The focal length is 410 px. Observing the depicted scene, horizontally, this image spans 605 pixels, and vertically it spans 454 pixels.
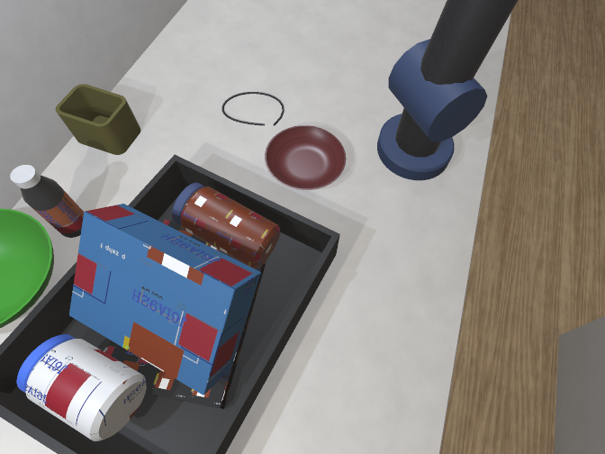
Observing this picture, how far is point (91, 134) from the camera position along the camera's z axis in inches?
28.94

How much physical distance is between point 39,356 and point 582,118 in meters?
2.327

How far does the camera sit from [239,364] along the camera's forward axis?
23.26 inches

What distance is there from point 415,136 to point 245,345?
0.441 meters

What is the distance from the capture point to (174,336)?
50.5 centimetres

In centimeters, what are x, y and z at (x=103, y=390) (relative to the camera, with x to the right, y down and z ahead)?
(-22.0, 18.1, 47.2)

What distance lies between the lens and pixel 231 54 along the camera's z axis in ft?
2.960

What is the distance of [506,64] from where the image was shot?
2093 mm

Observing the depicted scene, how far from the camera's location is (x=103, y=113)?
2.629ft

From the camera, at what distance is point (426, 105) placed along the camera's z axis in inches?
23.73

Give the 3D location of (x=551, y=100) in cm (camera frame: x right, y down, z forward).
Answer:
(127.6, -64.9, 197.2)

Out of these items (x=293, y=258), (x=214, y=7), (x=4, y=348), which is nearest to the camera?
(x=4, y=348)

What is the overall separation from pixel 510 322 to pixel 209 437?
4.122ft

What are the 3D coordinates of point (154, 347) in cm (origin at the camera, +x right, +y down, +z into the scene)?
(-18.2, 14.9, 52.2)

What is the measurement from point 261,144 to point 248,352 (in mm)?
388

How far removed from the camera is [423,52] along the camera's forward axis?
2.013 feet

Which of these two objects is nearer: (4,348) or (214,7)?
(4,348)

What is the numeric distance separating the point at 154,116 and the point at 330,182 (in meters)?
0.375

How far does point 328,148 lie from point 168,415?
0.507 metres

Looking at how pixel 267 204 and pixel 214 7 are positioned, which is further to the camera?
pixel 214 7

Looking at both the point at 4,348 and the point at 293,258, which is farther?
the point at 293,258

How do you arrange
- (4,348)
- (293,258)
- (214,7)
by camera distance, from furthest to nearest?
(214,7), (293,258), (4,348)

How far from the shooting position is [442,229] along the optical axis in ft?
2.295
